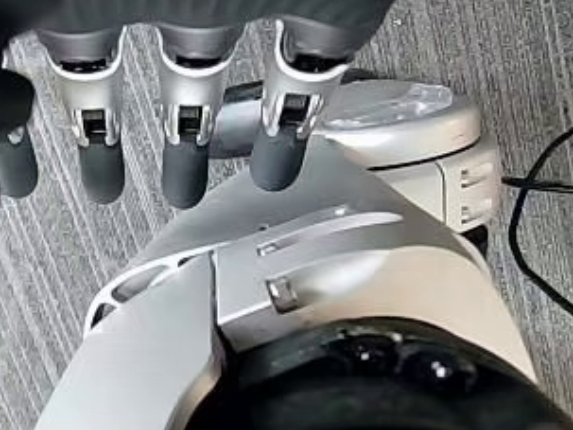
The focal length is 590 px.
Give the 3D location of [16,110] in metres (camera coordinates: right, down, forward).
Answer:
(-0.032, -0.013, 0.069)

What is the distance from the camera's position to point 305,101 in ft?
0.518

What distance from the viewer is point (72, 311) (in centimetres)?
74.4

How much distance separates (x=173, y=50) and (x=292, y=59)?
0.087 feet

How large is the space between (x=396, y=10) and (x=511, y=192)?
0.740 ft

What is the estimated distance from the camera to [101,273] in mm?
730

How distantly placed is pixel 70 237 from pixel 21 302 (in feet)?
0.407

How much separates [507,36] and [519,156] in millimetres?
119

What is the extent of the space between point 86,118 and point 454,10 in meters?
0.579

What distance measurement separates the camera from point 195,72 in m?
0.147

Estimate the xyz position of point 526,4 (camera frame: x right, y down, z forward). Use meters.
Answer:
(0.217, -0.195, 0.663)

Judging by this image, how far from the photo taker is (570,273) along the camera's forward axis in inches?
28.90

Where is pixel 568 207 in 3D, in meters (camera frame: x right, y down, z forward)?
(0.280, -0.003, 0.715)

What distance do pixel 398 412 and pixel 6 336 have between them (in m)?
0.756

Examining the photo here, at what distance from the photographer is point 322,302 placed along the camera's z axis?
0.543 ft

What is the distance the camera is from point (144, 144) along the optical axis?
0.689 m

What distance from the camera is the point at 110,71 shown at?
0.138m

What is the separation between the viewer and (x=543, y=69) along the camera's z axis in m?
0.679
